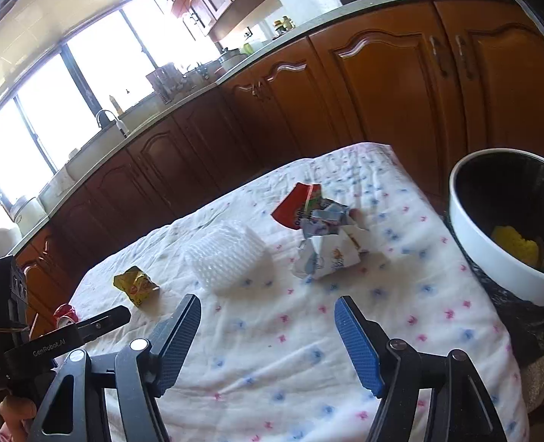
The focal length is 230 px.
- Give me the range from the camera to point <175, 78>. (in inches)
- Somewhere near 59.0 inches.
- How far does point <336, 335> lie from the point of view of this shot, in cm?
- Estimated at 15.7 centimeters.
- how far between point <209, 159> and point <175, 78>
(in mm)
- ~800 millimeters
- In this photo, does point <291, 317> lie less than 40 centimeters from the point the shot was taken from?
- Yes
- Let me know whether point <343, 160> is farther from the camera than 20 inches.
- No
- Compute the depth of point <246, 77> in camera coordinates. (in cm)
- Close to 107.3 centimeters.
